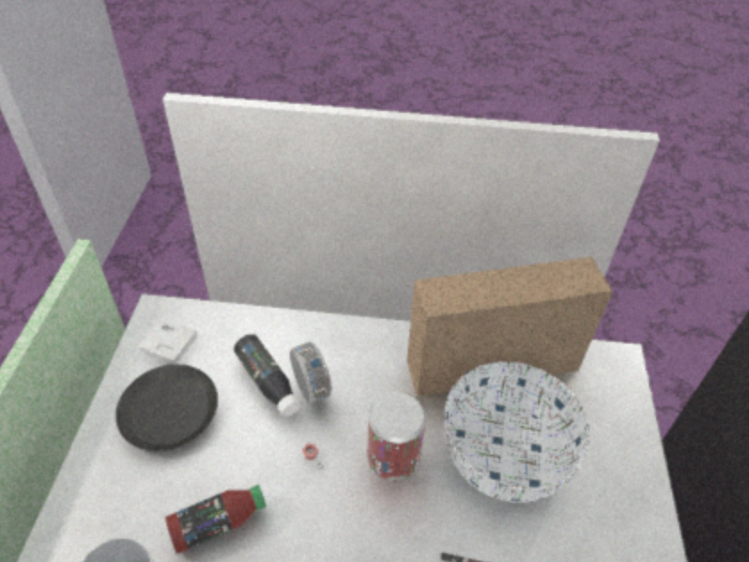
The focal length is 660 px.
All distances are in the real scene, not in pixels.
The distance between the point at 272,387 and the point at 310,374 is 67 mm.
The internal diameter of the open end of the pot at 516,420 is 186 mm.
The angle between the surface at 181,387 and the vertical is 89 degrees.
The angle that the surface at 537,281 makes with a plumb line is 90 degrees.
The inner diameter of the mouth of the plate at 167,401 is 142 mm.
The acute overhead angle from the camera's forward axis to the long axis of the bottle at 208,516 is 62 degrees.
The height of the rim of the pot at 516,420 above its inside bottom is 75 mm.
